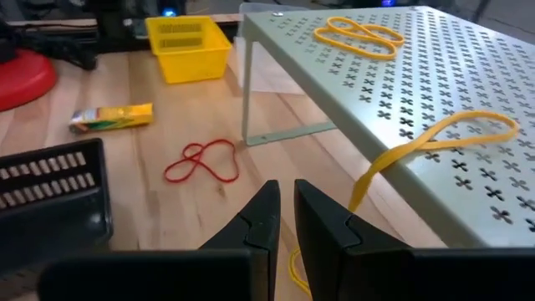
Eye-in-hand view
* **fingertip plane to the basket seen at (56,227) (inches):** 4.1
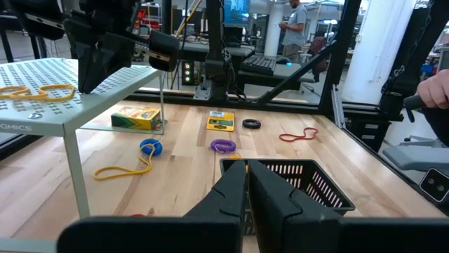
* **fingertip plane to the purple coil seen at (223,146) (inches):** 14.1
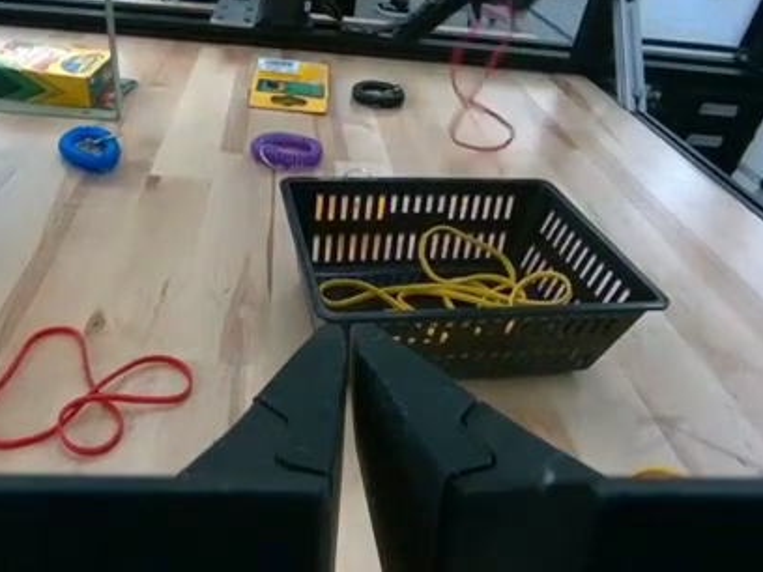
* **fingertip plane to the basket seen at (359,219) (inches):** 8.8
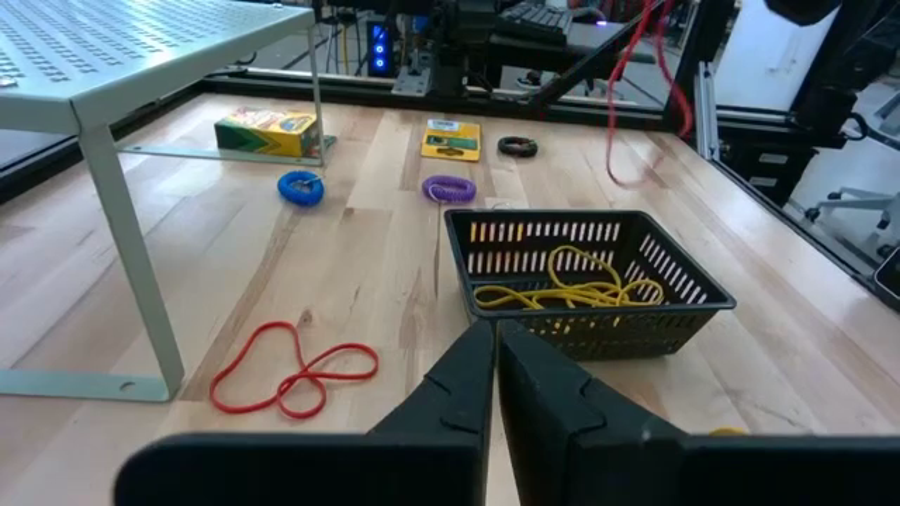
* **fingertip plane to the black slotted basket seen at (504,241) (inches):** 8.8
